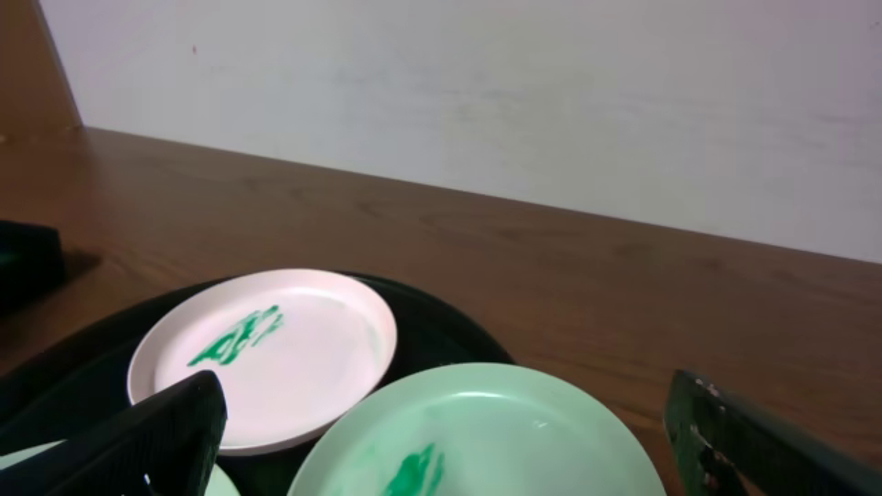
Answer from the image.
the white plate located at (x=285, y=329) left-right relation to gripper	left
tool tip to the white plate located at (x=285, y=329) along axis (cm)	24
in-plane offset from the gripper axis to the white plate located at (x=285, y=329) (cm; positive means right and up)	(-13, -15)
